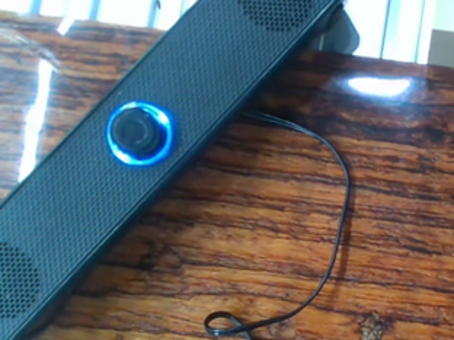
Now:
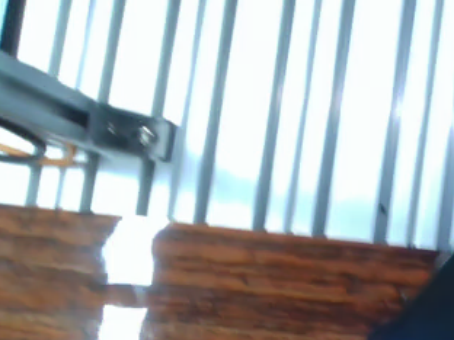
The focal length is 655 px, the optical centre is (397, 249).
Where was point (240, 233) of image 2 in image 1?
[12, 15]
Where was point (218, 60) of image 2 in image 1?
out of view
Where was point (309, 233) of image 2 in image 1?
[83, 16]
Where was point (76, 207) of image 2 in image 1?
out of view
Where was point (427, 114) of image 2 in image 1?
out of view
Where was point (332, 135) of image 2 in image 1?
out of view
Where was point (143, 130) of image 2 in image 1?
out of view
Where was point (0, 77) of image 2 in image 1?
out of view
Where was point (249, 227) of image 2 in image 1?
[24, 10]
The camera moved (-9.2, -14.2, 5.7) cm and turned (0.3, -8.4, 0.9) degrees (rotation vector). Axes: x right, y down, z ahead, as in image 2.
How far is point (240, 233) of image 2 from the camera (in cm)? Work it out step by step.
Same point in image 1: (12, 15)
Lens distortion: small
With the camera's turn undone = (12, 15) rotated by (-0.3, 8.4, -0.9) degrees = (129, 40)
Disparity in y = 40 - 233 = -193 px
Pixels from centre = 40 - 249 = -209 px
Depth = (focal length × move down - pixels from centre × move ahead) / disparity = (655 × (-14.2) - (-209) × 5.7) / (-193) = (-9301 - (-1191.3)) / (-193) = -8109.7 / (-193) = 42.0 cm
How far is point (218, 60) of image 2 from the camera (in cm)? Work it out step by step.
Same point in image 1: out of view, so can't triangulate
Depth ≈ 43.4 cm
